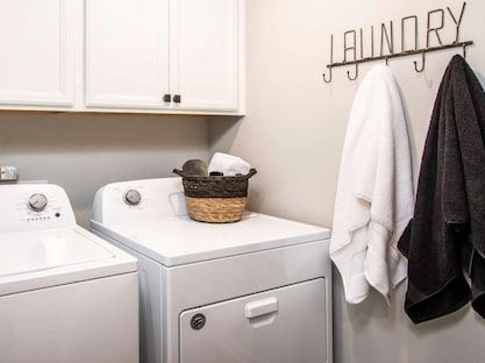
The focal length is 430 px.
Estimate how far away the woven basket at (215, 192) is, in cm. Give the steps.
Edge pixels: (173, 170), (256, 170)
Actual span ~ 37.3 cm
Apparent span = 256 - 173 = 83 px
Depth = focal length * actual span / apparent span = 430 * 37.3 / 83 = 193.2 cm
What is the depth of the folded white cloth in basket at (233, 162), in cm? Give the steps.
Edge pixels: (210, 161), (251, 169)
Actual span ~ 19.7 cm
Apparent span = sqrt((251 - 210)**2 + (169 - 161)**2) = 42 px
Depth = focal length * actual span / apparent span = 430 * 19.7 / 42 = 201.7 cm
